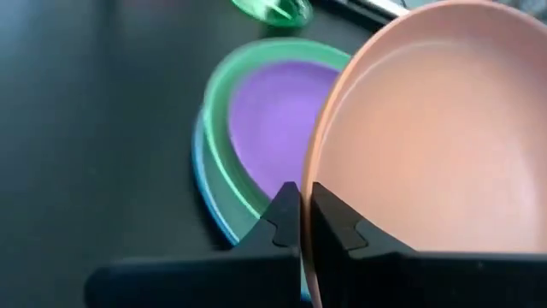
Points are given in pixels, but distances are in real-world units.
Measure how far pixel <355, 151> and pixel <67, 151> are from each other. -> approx. 8 inches
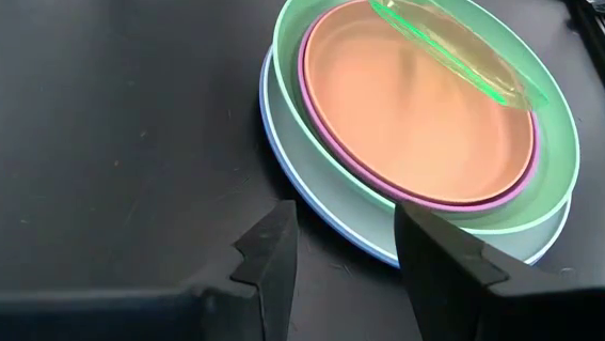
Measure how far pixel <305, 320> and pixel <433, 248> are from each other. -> approx. 5 inches
